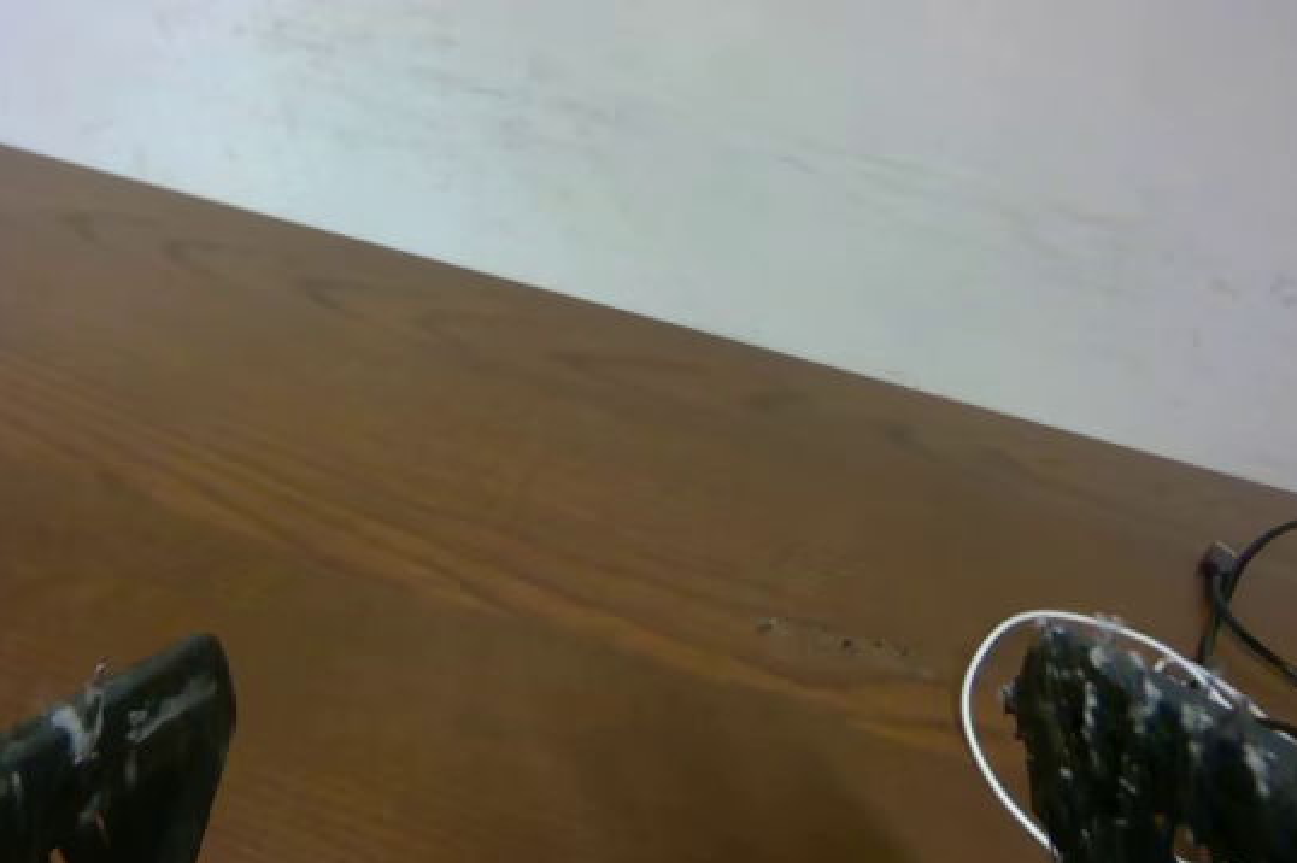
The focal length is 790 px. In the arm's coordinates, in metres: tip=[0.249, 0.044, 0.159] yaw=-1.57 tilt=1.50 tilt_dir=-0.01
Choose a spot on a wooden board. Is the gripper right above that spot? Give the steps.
Wooden board: pixel (488, 495)
Spot straight below the gripper: below the picture
Error right in the picture: about -0.039 m
Error up in the picture: about 0.263 m
Picture right, in the arm's axes = (cos(yaw), sin(yaw)) = (cos(-1.57), sin(-1.57)) = (0.001, -1.000)
Picture up, in the arm's axes = (-sin(yaw), cos(yaw)) = (1.000, 0.001)
Move = error right * picture right + error up * picture up = -0.039 * (0.001, -1.000) + 0.263 * (1.000, 0.001) = (0.263, 0.039) m
New position = tip + move = (0.249, 0.044) + (0.263, 0.039) = (0.512, 0.083) m
Length of the move = sqrt(0.263^2 + 0.039^2) = 0.266 m
Lined up (within 0.02 m)? 0.266 >= 0.02, so no
